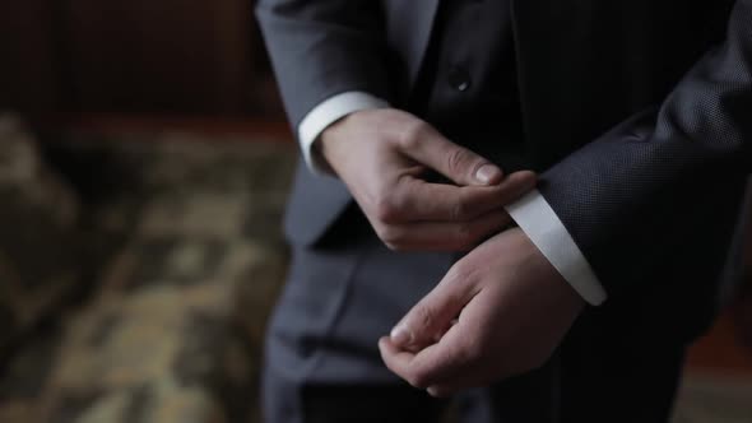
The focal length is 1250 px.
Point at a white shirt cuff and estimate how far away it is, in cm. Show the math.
Position in the image: (557, 245)
Edges: (520, 199), (602, 302)
Size in the image = √((602 - 520)² + (302 - 199)²) = 132 px
Physical size ≈ 8.5 cm
Depth = focal length × physical size / size in the image = 1250 × 8.5 / 132 = 80.5 cm
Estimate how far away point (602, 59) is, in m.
0.85
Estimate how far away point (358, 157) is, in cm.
86.4
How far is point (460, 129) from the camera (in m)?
0.91
